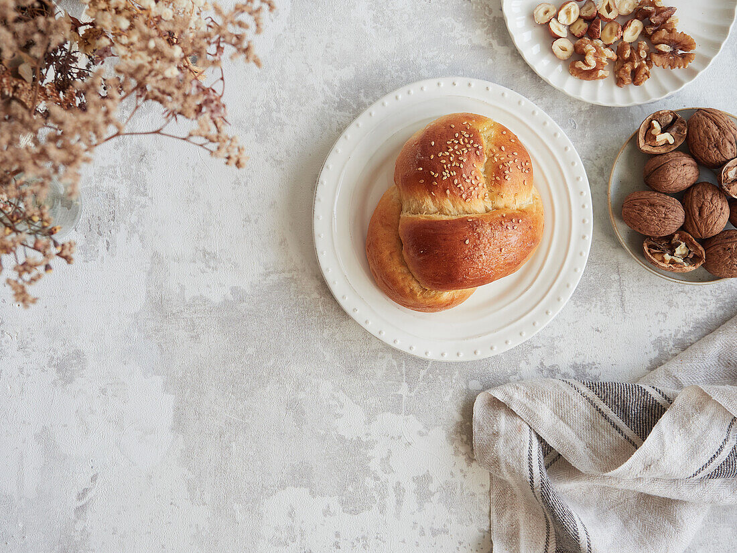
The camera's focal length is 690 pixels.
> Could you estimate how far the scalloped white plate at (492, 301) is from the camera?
492 millimetres
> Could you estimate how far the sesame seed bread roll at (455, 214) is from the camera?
435 millimetres
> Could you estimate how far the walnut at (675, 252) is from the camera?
483 millimetres
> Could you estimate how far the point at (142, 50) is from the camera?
305 millimetres
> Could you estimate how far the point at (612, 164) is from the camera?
508 millimetres
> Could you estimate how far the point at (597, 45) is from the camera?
488 millimetres
